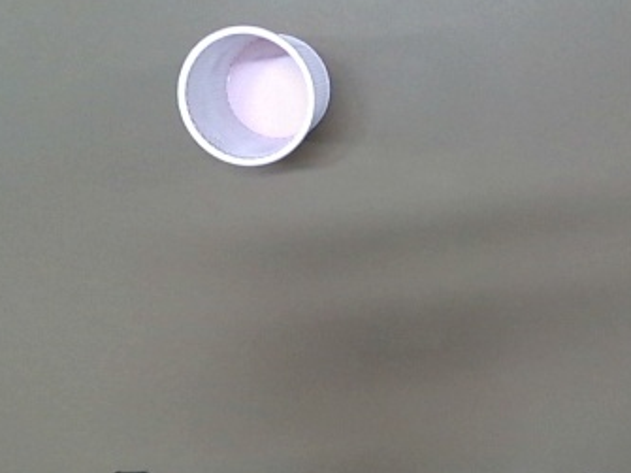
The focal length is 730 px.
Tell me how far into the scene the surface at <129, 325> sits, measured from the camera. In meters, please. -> 0.643 meters
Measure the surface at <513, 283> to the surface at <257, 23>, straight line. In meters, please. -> 0.288 meters
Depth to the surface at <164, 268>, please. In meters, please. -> 0.626 meters
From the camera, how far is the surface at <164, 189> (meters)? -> 0.609 meters
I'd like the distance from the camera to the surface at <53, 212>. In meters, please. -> 0.629 meters
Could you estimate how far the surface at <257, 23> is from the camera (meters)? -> 0.564 meters
